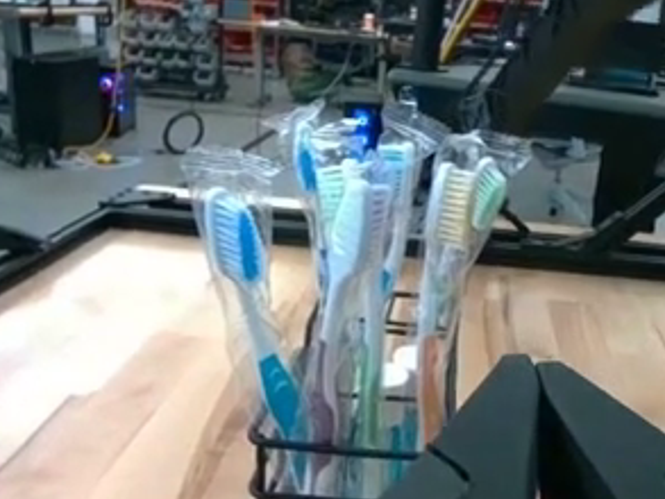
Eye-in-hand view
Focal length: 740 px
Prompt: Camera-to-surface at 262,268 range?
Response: About 26.4 centimetres.

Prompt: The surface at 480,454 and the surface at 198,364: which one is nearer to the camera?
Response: The surface at 480,454.

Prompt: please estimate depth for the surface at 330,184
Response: About 27.3 centimetres.

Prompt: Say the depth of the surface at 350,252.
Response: About 25.2 centimetres.

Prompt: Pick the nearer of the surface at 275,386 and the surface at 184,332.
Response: The surface at 275,386.

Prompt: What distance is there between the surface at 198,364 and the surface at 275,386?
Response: About 27.5 centimetres.

